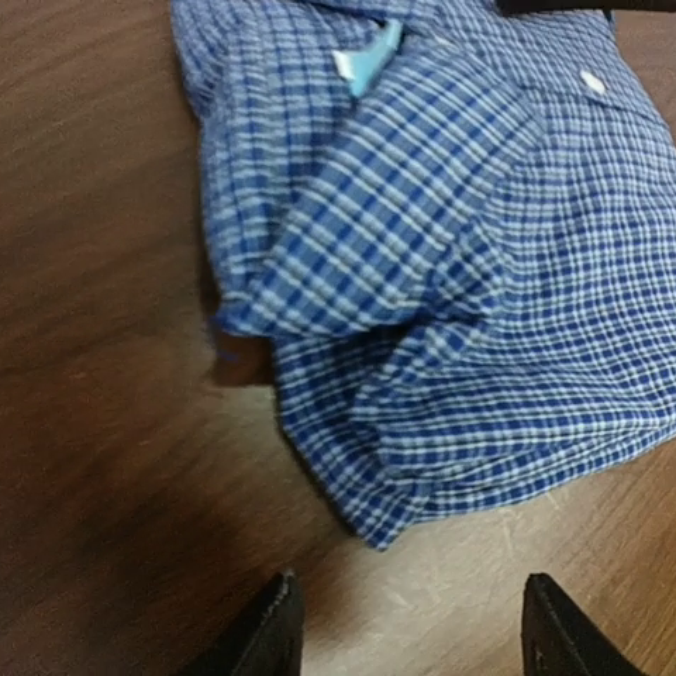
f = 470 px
To push the cloth located at (x=472, y=252) out of the shot without it ever being centred, should the camera turn left or right?

Left

To slip past the white round button located at (x=590, y=80) without contact, should the gripper travel along the left or right part of the frame?

Left

